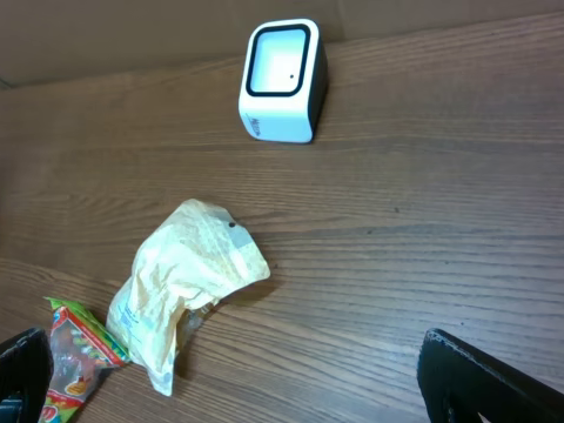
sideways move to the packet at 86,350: Left 16.6 centimetres.
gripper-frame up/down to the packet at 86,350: Down 25.0 centimetres.
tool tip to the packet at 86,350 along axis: 24.9 centimetres.
